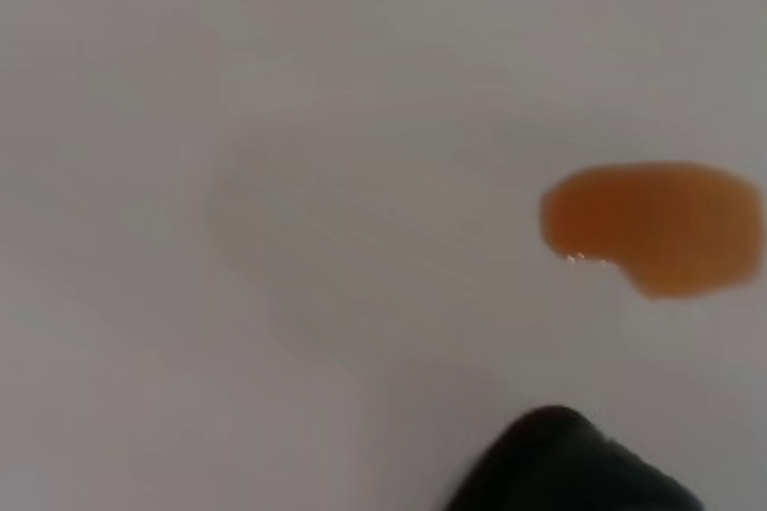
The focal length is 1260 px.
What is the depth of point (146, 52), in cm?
29.5
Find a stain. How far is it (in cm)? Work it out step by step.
Location: (657, 225)
Opposite edges: (541, 230), (763, 230)
Apparent size = 763 - 541 = 222 px
Physical size ≈ 4.8 cm
Distance from the camera = focal length · physical size / apparent size = 1260 · 4.8 / 222 = 27.2 cm
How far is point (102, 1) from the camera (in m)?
0.304
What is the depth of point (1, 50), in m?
0.293
